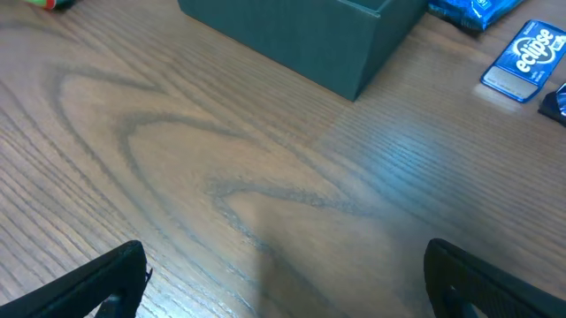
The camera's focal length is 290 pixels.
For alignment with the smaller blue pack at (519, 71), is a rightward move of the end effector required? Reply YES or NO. YES
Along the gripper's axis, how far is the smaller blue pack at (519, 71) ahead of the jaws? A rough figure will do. Roughly 6 inches ahead of the tips.
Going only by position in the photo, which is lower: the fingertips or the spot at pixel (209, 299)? In the photo, the spot at pixel (209, 299) appears lower than the fingertips.
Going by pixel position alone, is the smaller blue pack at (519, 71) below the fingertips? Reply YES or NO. NO.
